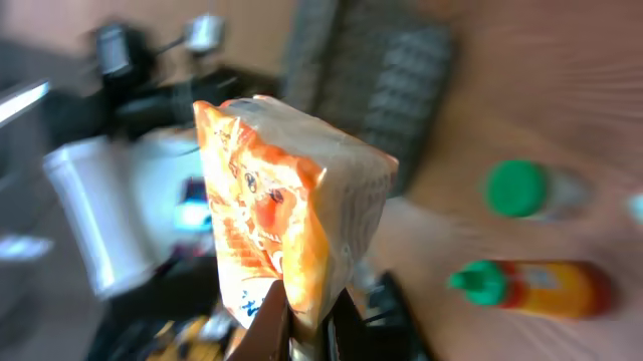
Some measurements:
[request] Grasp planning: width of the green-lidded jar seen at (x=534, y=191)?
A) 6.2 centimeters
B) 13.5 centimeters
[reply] A) 6.2 centimeters
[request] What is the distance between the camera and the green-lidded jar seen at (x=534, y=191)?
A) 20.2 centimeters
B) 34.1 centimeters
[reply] B) 34.1 centimeters
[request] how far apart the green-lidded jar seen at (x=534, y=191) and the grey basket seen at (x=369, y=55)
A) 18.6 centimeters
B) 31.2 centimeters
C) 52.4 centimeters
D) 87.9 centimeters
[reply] B) 31.2 centimeters
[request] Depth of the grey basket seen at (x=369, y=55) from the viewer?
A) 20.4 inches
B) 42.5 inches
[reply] A) 20.4 inches
